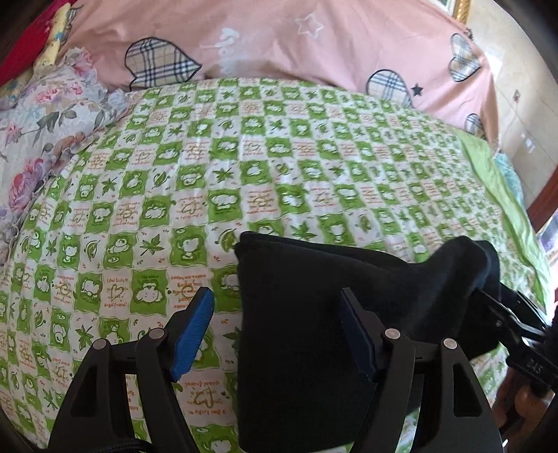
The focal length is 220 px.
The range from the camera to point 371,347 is 67 millimetres.
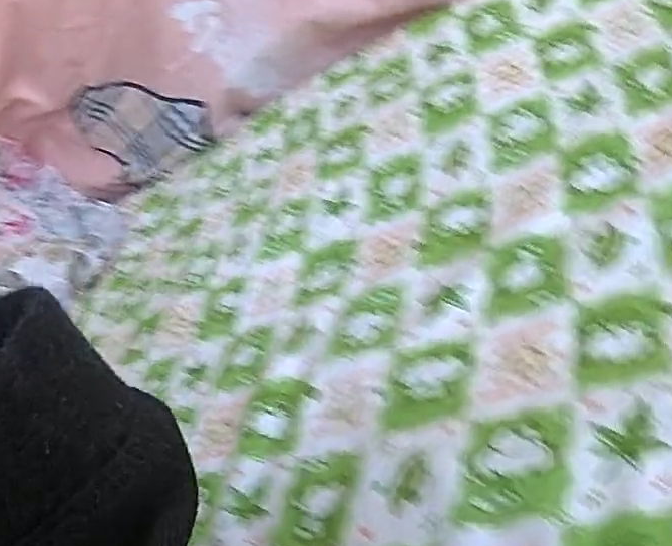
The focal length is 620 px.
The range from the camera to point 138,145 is 595 millimetres.
